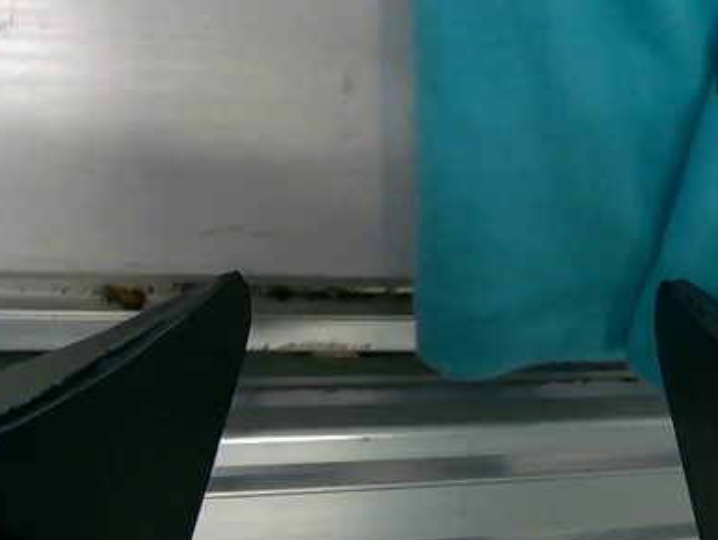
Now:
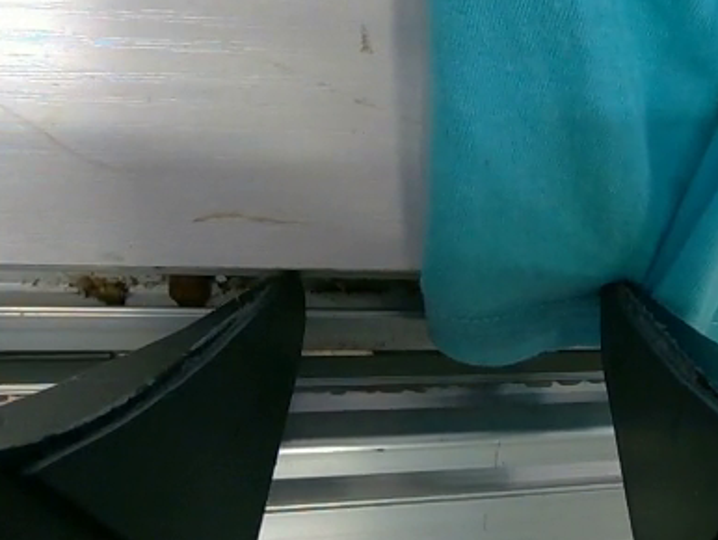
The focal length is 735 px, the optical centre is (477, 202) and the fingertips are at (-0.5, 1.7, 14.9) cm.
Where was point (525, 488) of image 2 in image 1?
[504, 476]
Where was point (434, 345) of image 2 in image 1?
[419, 344]
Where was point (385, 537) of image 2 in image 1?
[368, 520]
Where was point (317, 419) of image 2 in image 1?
[307, 412]
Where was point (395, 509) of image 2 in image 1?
[376, 494]
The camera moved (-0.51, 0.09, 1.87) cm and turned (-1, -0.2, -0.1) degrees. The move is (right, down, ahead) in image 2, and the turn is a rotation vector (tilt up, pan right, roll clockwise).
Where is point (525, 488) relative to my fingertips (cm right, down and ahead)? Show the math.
Same point in image 1: (504, 476)
Lens distortion: small
Without the rotation = (504, 476) rotated by (1, 0.2, 0.1) degrees = (506, 462)
Parallax in y = 462 - 488 = -26 px
Pixels from centre = 462 - 202 = 260 px
Depth = (focal length * move down - pixels from centre * move ahead) / parallax = (735 * 0.09 - 260 * 1.87) / (-26) = (66.15 - 486.2) / (-26) = -420.05 / (-26) = 16.2 cm
Right of the camera = (x - centre x) * depth / focal length = (525 - 477) * 16.2 / 735 = 1.1 cm
Down from the camera = (y - centre y) * depth / focal length = (488 - 202) * 16.2 / 735 = 6.3 cm
From the fingertips = (right, down, depth) - fingertips = (1.1, 6.3, 16.2) - (-0.5, 1.7, 14.9) = (1.6, 4.6, 1.3) cm
Would closing now pinch that exact spot? no
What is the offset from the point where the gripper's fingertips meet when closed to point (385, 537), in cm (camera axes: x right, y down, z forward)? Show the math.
Same point in image 1: (368, 520)
Lens distortion: small
Without the rotation = (368, 520) rotated by (1, 0.2, 0.1) degrees = (371, 505)
Parallax in y = 505 - 537 = -32 px
Pixels from centre = 505 - 202 = 303 px
Depth = (focal length * move down - pixels from centre * move ahead) / parallax = (735 * 0.09 - 303 * 1.87) / (-32) = (66.15 - 566.61) / (-32) = -500.46 / (-32) = 15.6 cm
Right of the camera = (x - centre x) * depth / focal length = (385 - 477) * 15.6 / 735 = -2.0 cm
Down from the camera = (y - centre y) * depth / focal length = (537 - 202) * 15.6 / 735 = 7.1 cm
From the fingertips = (right, down, depth) - fingertips = (-2.0, 7.1, 15.6) - (-0.5, 1.7, 14.9) = (-1.5, 5.4, 0.7) cm
Would closing now pinch that exact spot? no
